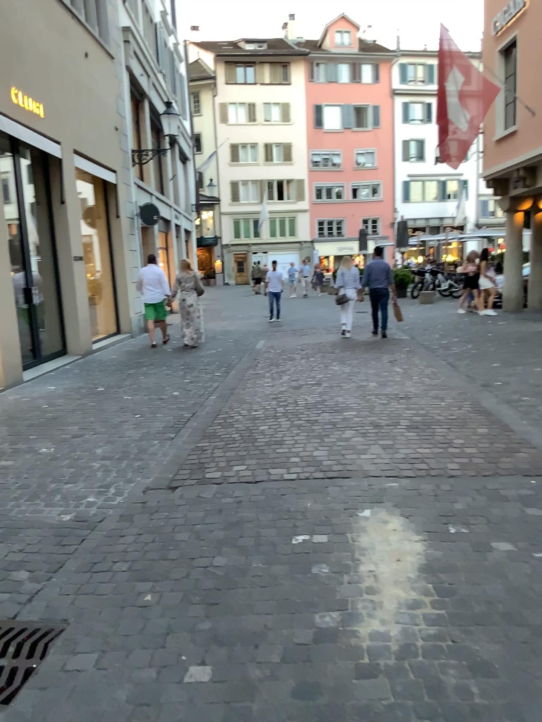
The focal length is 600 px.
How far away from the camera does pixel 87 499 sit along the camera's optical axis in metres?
3.70

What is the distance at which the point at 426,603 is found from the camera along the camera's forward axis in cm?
235

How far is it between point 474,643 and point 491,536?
0.90m

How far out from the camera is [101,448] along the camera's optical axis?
15.5ft

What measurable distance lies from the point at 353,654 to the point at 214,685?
48 centimetres

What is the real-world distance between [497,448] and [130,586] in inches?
108

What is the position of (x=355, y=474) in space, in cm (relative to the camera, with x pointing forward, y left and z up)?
(390, -56, -79)

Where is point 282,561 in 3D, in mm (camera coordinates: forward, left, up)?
(2770, -58, -962)

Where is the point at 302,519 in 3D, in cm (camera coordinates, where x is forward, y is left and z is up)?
(323, -17, -89)

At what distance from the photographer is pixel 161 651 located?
2.19 m

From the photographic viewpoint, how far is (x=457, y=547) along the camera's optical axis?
281 cm

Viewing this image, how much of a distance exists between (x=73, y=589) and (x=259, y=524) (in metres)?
0.99

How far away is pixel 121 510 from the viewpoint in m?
3.52

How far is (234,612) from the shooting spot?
239 centimetres

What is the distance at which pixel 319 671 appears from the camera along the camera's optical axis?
2.00 m

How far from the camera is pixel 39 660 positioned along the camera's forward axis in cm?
221
